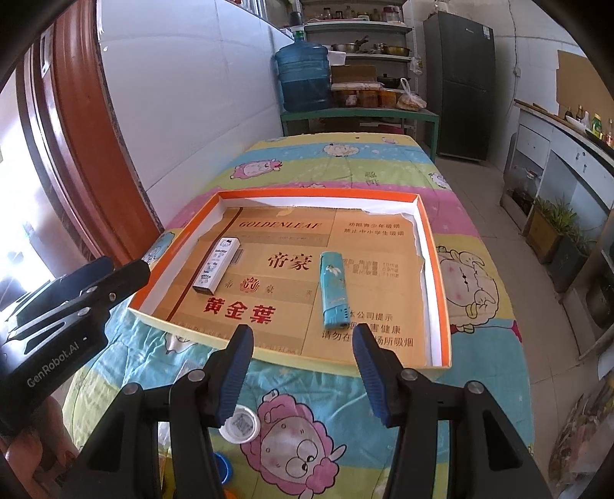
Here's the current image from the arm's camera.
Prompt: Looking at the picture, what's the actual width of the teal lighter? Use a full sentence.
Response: The teal lighter is approximately 22 mm in width.

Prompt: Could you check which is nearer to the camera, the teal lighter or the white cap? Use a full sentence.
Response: In the comparison between the teal lighter and the white cap, the closer to the camera is the white cap.

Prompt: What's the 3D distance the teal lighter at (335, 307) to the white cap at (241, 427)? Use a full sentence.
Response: Measured in 3D, the distance from the teal lighter at (335, 307) to the white cap at (241, 427) is 124 mm.

